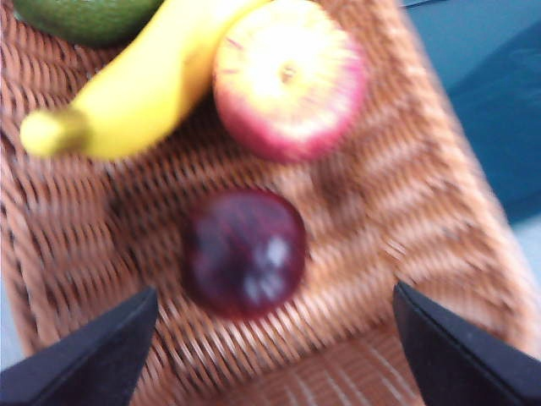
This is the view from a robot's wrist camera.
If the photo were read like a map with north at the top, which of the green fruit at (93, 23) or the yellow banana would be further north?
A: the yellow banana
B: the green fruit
B: the green fruit
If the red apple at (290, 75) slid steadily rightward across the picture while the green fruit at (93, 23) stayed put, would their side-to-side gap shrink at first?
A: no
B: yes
A: no
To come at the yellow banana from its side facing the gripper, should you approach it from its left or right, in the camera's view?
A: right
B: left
A: right
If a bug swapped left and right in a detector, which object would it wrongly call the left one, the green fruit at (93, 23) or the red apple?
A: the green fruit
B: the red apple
B: the red apple
